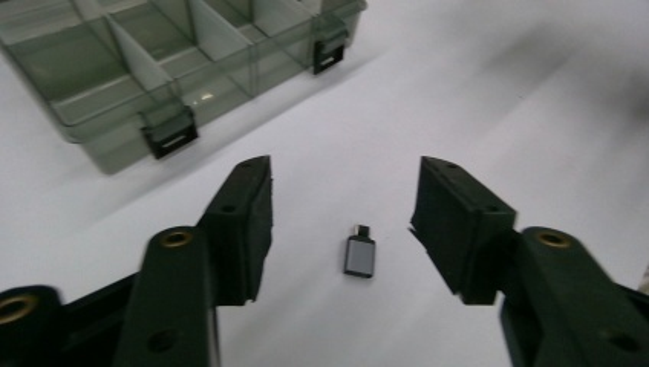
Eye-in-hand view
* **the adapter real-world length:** 3 cm
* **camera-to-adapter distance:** 17 cm
